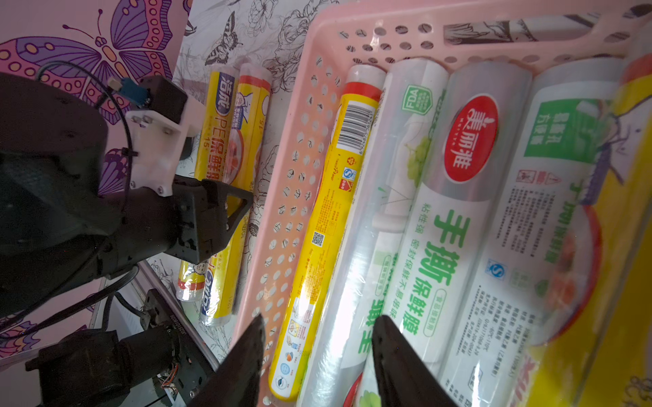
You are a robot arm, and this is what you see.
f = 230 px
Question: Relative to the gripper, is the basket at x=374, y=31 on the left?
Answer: No.

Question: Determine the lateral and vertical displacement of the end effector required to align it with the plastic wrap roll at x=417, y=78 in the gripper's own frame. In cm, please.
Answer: Right: 6.9 cm and up: 8.7 cm.

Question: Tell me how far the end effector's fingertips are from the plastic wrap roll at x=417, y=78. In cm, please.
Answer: Roughly 16.5 cm.

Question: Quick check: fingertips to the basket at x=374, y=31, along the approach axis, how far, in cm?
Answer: Roughly 13.2 cm.

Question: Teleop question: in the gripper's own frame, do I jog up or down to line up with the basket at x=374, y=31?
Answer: Up.

